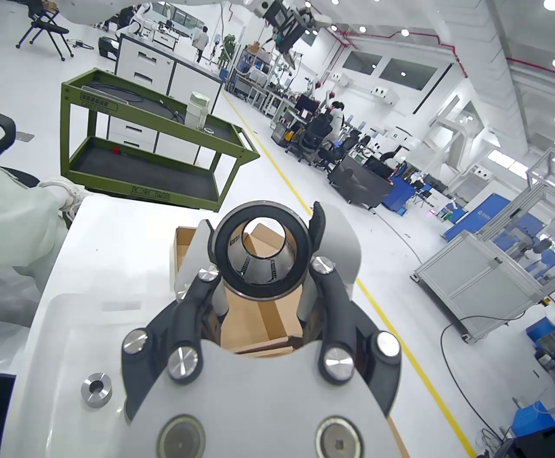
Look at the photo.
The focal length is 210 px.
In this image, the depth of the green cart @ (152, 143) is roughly 1.76 meters.
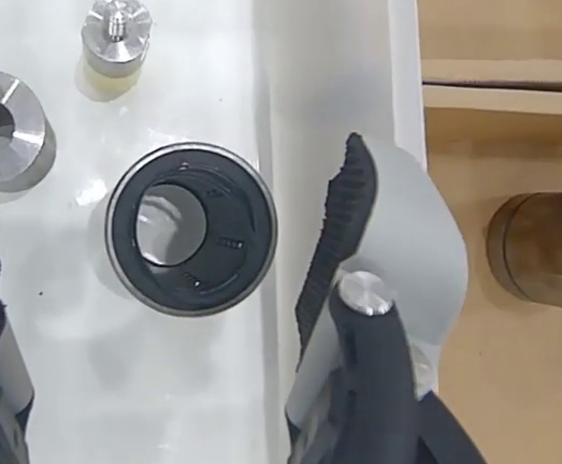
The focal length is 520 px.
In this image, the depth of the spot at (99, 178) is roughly 0.21 meters.
